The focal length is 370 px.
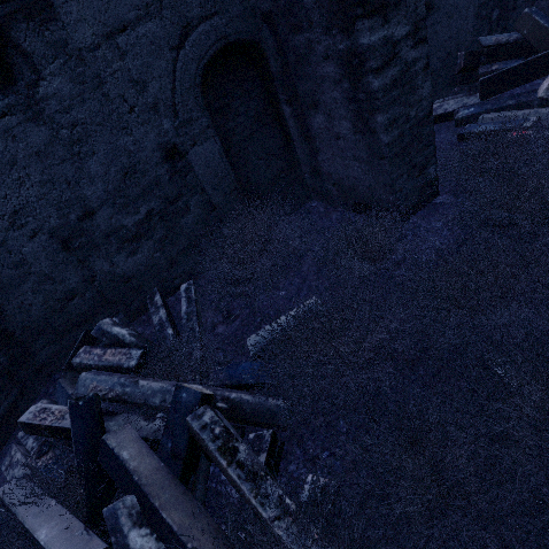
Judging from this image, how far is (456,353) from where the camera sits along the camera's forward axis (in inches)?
89.8

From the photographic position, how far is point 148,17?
11.0 feet

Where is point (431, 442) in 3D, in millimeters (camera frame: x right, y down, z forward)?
(754, 816, 1737)

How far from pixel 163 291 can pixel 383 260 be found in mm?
2469

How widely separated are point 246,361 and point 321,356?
758 millimetres

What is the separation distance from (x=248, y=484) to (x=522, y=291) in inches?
77.7

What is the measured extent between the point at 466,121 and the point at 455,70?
3.13 ft

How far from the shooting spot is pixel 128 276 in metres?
3.98

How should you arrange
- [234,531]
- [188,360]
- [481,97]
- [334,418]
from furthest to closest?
[481,97] > [188,360] > [334,418] > [234,531]

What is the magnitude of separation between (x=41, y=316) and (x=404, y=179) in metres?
3.83

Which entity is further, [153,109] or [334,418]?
[153,109]

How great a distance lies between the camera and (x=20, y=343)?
11.9ft

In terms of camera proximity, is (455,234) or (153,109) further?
(153,109)

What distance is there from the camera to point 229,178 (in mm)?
4231

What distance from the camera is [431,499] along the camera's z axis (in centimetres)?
166

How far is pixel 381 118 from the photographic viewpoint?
10.5ft

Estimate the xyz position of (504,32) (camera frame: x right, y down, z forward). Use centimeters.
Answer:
(334, -349, 574)

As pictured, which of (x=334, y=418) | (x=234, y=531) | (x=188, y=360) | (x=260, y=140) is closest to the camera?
(x=234, y=531)

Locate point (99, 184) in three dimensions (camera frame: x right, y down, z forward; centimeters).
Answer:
(-169, -85, 356)

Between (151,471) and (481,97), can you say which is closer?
(151,471)

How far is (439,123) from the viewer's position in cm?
535

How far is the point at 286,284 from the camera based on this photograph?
3.69 metres

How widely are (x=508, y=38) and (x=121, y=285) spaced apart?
606cm
